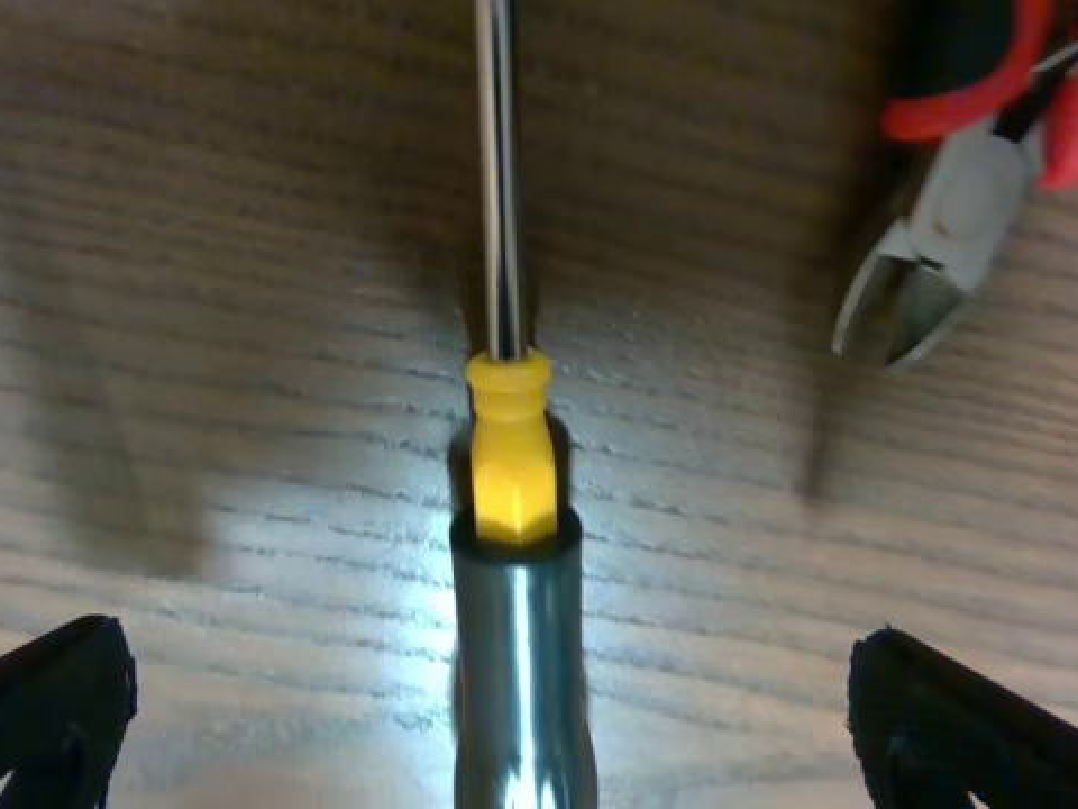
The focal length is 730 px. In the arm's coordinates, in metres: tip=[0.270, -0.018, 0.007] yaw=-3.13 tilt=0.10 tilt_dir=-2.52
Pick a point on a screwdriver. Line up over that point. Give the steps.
Screwdriver: pixel (508, 439)
Spot straight below the gripper: (484, 645)
Gap right in the picture ≈ 0.003 m
Gap up in the picture ≈ 0.028 m
Picture right, in the arm's axes = (cos(yaw), sin(yaw)) = (cos(-3.13), sin(-3.13)) = (-1.000, -0.012)
Picture up, in the arm's axes = (-sin(yaw), cos(yaw)) = (0.012, -1.000)
Move = gap right × picture right + gap up × picture up = 0.003 × (-1.000, -0.012) + 0.028 × (0.012, -1.000) = (-0.003, -0.028) m
Target = tip + move = (0.270, -0.018) + (-0.003, -0.028) = (0.267, -0.046) m
Distance to move = √((-0.003)² + (-0.028)²) = 0.028 m
Lined up to begin with (within 0.02 m)? 0.028 ≥ 0.02, so no
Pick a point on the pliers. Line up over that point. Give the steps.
Pliers: pixel (942, 237)
Spot straight below the gripper: (484, 645)
Gap right in the picture ≈ 0.055 m
Gap up in the picture ≈ 0.053 m
Picture right, in the arm's axes = (cos(yaw), sin(yaw)) = (cos(-3.13), sin(-3.13)) = (-1.000, -0.012)
Picture up, in the arm's axes = (-sin(yaw), cos(yaw)) = (0.012, -1.000)
Move = gap right × picture right + gap up × picture up = 0.055 × (-1.000, -0.012) + 0.053 × (0.012, -1.000) = (-0.054, -0.054) m
Target = tip + move = (0.270, -0.018) + (-0.054, -0.054) = (0.216, -0.072) m
Distance to move = √((-0.054)² + (-0.054)²) = 0.076 m
Lined up to begin with (within 0.02 m)? 0.076 ≥ 0.02, so no
